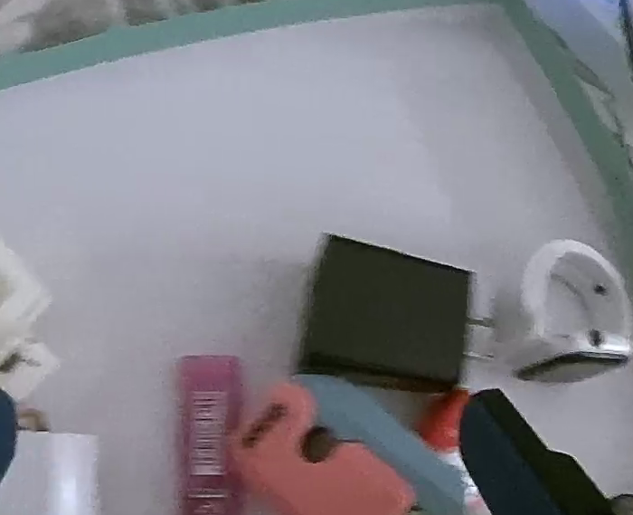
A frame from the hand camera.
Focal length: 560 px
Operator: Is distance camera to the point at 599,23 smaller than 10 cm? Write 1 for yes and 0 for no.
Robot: 0
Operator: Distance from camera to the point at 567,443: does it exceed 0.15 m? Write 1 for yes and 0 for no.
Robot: 1
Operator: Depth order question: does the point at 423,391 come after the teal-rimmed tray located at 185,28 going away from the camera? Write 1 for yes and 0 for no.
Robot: 0
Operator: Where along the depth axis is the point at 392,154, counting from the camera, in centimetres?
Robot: Around 22.3 cm
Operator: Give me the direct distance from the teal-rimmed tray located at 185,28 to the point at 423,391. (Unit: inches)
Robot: Around 6.6 in
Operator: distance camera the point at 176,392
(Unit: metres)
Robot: Around 0.181 m
